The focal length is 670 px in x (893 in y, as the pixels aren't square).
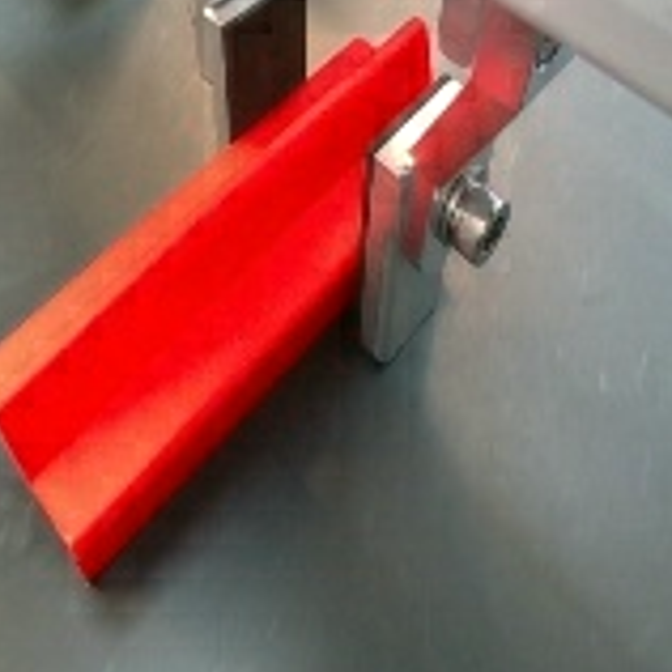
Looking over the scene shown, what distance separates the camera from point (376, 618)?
4.52 inches

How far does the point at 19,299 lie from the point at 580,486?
0.400 feet

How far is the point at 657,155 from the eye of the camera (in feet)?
0.556

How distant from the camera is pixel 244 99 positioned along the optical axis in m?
0.146

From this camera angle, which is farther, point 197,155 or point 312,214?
point 197,155

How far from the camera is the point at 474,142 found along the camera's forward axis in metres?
0.126

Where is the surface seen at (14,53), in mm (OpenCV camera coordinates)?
(-92, -61, 186)

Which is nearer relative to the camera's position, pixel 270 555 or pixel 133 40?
pixel 270 555

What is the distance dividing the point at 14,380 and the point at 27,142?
0.250 feet

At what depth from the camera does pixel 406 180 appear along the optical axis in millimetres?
117

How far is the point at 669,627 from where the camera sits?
0.378 ft

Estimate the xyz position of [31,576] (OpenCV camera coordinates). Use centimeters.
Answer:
(-5.6, 3.3, 11.6)

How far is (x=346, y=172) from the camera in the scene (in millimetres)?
152

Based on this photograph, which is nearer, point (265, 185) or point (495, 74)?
point (495, 74)

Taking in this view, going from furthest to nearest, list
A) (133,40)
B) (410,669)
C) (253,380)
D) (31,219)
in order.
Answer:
(133,40)
(31,219)
(253,380)
(410,669)

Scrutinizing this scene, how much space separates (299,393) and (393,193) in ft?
0.120

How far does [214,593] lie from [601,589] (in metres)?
0.068

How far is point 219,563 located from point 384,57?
0.091 m

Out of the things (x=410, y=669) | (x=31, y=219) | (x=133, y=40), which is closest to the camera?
(x=410, y=669)

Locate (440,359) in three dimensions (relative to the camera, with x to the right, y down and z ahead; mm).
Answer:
(22, 4, 140)

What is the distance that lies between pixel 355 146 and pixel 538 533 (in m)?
0.073

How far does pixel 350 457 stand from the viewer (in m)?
0.129

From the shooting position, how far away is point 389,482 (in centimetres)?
12.7
